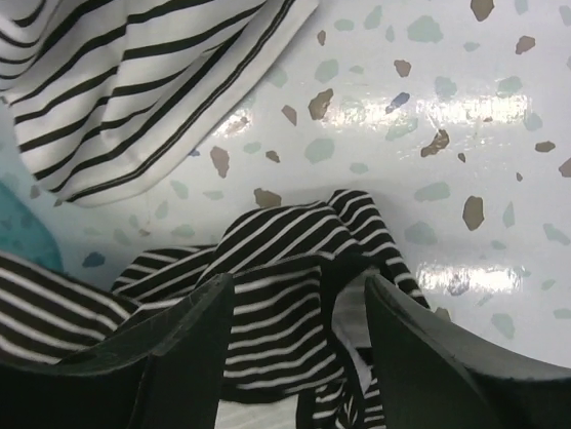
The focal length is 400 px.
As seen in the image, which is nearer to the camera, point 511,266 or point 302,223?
point 302,223

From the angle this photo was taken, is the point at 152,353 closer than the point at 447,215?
Yes

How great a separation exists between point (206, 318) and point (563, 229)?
22.7 cm

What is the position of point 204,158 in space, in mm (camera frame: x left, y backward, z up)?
(54, -272, 37)

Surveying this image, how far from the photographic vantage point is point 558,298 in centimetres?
23.6

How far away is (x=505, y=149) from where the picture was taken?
0.761ft

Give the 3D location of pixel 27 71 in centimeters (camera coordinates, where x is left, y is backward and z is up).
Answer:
(15.0, -24.2, 8.3)

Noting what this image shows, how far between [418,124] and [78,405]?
232mm

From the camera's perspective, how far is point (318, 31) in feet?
0.81

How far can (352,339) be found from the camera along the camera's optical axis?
0.16m

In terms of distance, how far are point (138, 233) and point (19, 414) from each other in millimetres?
262

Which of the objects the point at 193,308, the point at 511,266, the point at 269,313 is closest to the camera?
the point at 193,308

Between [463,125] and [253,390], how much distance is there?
0.19 m

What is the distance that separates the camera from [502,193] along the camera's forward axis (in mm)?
235

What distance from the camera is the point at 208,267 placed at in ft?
0.75

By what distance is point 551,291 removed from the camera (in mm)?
236

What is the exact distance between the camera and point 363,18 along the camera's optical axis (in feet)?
0.79

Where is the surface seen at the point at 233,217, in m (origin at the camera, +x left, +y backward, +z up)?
(0.035, -0.273, -0.002)

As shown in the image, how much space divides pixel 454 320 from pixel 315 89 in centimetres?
17.0

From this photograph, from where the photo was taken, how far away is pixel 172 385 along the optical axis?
7.3 centimetres

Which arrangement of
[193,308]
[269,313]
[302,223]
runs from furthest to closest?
[302,223]
[269,313]
[193,308]

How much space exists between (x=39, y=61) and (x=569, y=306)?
0.35 m
